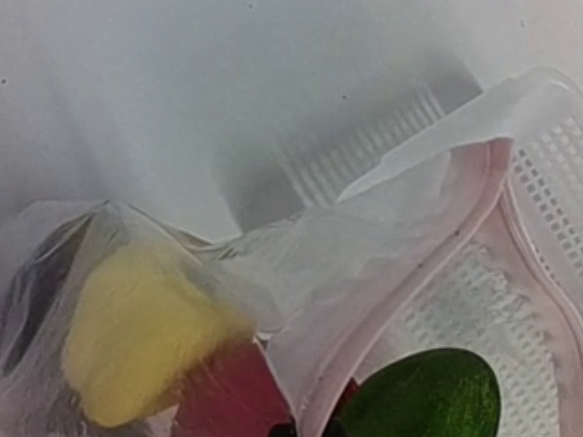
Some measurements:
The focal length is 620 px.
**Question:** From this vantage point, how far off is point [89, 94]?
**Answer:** 0.436 m

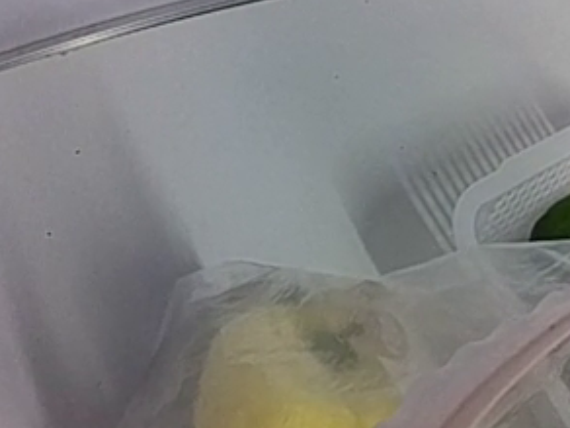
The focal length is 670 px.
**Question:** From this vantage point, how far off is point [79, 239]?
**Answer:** 0.448 m

